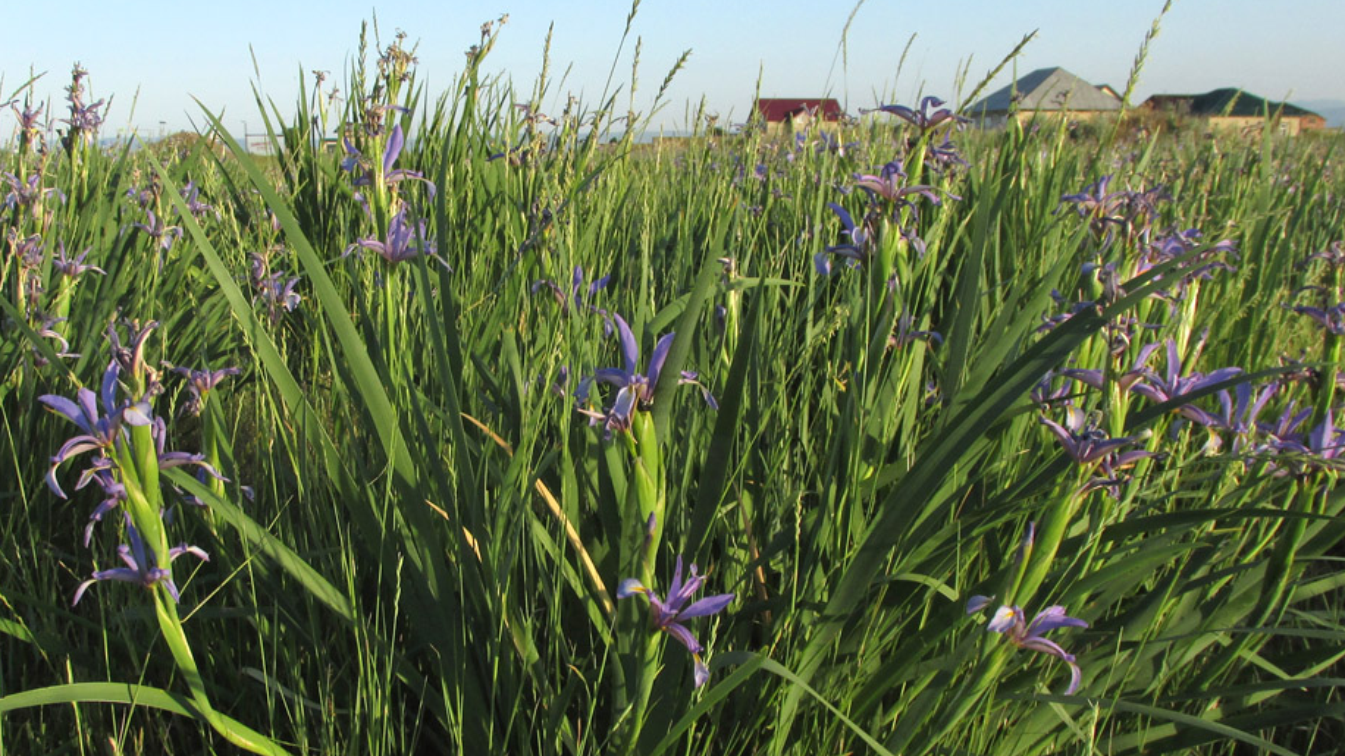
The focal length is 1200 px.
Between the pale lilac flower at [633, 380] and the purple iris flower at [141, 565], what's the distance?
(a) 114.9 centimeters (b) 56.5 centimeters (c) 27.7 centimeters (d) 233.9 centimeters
(c)

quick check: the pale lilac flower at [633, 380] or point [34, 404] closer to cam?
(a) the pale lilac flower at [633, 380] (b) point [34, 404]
(a)

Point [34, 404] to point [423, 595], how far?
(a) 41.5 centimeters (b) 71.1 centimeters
(a)

